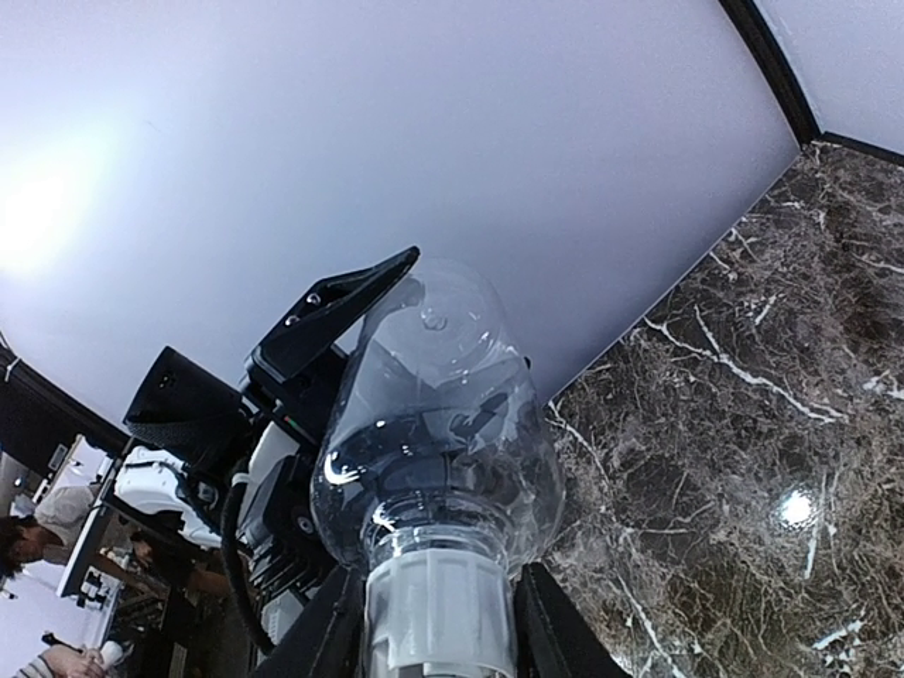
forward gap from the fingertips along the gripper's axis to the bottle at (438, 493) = 0.01 m.
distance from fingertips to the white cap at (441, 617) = 0.03 m.
